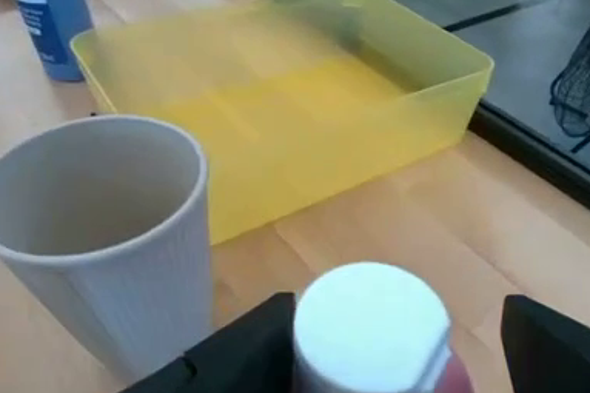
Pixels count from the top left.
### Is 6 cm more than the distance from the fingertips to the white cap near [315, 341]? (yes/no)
yes

